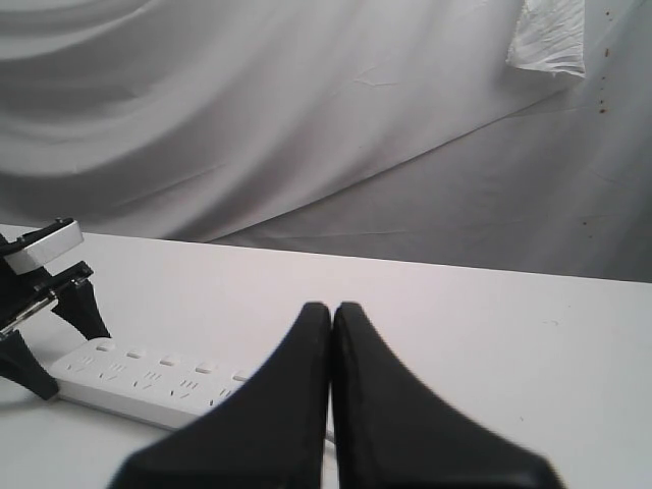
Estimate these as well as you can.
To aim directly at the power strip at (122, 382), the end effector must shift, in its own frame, down.
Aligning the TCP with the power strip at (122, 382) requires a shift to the left.
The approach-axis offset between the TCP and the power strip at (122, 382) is 28 centimetres.
